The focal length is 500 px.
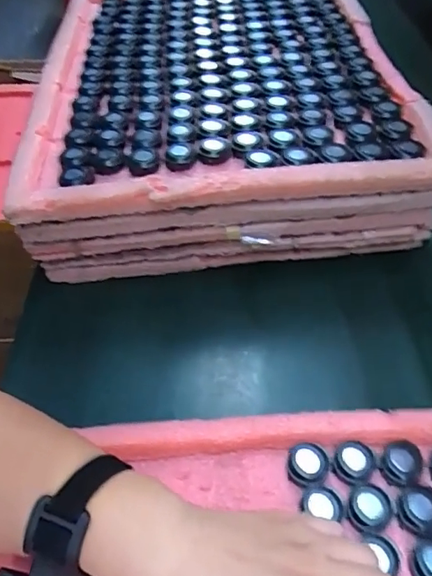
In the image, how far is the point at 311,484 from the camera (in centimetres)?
34.2

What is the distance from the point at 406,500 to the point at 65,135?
0.416 meters

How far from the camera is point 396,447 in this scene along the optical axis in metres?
0.356

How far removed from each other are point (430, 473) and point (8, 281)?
0.598 metres

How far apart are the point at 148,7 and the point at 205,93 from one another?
0.248m

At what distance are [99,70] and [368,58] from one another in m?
0.301

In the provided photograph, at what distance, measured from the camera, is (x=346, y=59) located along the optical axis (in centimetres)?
54.2

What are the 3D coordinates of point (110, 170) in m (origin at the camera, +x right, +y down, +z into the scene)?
(-0.092, -0.103, 0.436)

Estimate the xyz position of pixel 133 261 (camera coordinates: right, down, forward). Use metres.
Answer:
(-0.079, -0.026, 0.482)

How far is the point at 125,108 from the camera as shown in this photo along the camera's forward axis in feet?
1.624

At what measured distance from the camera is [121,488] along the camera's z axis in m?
0.281

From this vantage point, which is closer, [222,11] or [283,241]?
[283,241]

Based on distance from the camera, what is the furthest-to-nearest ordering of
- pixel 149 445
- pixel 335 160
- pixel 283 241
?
pixel 283 241 → pixel 335 160 → pixel 149 445

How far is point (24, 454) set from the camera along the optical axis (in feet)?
1.011

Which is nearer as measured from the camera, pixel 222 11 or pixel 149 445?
pixel 149 445

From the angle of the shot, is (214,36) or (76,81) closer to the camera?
(76,81)

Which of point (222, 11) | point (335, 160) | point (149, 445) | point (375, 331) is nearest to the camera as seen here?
point (149, 445)

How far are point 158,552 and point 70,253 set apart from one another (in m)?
0.282

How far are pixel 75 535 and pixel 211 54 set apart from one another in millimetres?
506

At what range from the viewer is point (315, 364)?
0.525 meters

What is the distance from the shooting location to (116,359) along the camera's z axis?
1.866 feet

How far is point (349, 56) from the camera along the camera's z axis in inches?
21.40

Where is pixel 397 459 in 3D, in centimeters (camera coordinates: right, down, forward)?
(12.5, 11.8, 35.1)
